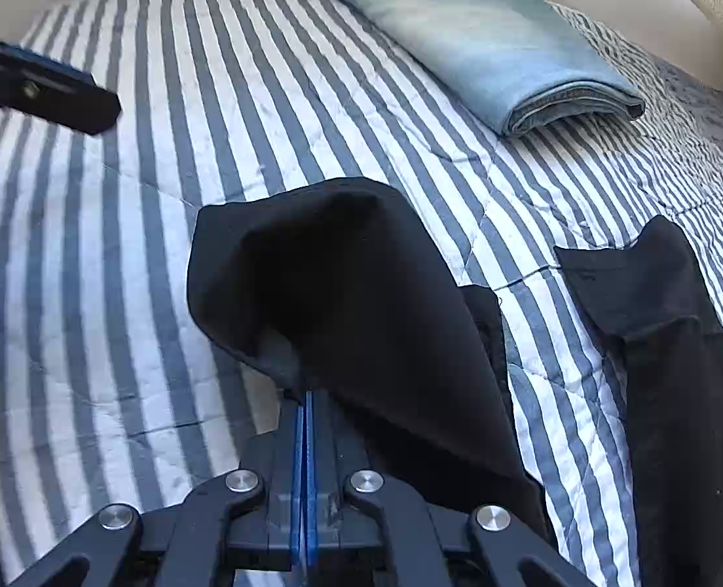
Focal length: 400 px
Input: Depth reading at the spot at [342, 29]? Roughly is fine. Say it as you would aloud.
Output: Twenty-nine centimetres
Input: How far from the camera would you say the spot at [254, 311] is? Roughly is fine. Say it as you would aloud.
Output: Thirteen centimetres
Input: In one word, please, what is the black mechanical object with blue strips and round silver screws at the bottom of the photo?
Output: Gripper
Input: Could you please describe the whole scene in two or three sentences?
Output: A black gripper with blue-edged fingers is holding part of a black garment over a grey-and-white striped quilted bed cover. More black fabric lies to the right, and a folded piece of light blue denim rests near the top. Part of another dark mechanical device is visible at the upper left.
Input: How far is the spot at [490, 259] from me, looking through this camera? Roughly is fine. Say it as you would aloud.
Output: Twenty-one centimetres
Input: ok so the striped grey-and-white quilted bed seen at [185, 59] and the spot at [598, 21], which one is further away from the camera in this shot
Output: The spot at [598, 21]
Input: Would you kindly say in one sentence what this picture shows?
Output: The picture shows a gripper grasping black fabric on a striped bed cover, with folded light blue denim lying nearby.
